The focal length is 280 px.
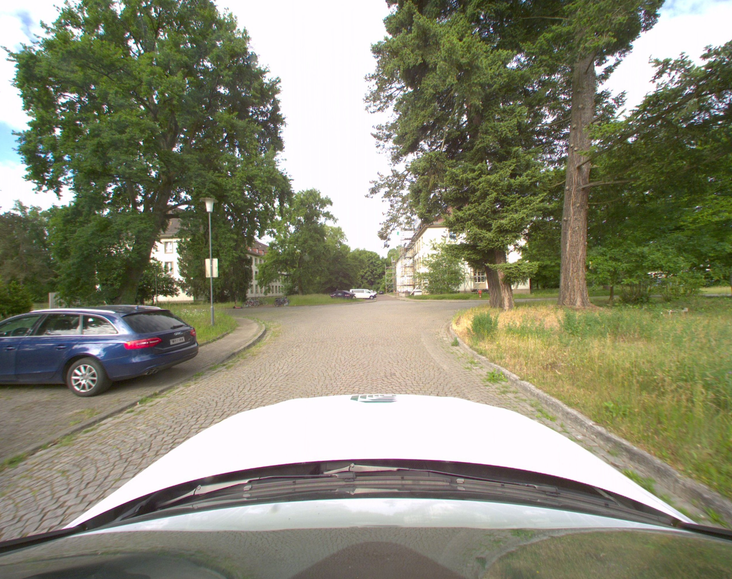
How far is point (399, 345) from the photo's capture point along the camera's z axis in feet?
26.1

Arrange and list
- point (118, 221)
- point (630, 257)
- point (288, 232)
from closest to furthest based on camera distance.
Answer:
1. point (630, 257)
2. point (118, 221)
3. point (288, 232)

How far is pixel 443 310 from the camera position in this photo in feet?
64.6

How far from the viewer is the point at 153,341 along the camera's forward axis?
5.07m

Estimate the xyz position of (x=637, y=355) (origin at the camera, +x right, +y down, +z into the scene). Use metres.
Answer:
(4.44, 1.06, 4.54)

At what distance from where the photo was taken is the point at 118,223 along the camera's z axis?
55.0 ft

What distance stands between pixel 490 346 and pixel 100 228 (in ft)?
74.8

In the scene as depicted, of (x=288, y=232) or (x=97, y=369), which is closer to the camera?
(x=97, y=369)

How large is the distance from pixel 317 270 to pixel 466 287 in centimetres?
2743

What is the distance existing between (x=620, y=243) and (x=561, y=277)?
2553 mm

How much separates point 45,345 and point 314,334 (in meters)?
6.59

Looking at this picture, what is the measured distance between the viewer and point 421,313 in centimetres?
1766

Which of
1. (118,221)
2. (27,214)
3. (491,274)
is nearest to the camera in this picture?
(491,274)

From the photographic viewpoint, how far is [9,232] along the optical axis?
58495 millimetres

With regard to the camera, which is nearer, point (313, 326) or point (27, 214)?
point (313, 326)

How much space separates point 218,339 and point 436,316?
11133mm

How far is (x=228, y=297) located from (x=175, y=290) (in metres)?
7.09

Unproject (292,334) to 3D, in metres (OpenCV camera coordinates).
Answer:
(-2.75, 1.68, 10.68)

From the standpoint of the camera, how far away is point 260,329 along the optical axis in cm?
1231

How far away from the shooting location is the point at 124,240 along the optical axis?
54.7 ft

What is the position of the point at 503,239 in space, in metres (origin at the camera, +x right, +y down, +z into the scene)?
(5.42, -1.95, 10.94)

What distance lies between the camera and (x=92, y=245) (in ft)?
55.2

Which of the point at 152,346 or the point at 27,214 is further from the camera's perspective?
the point at 27,214
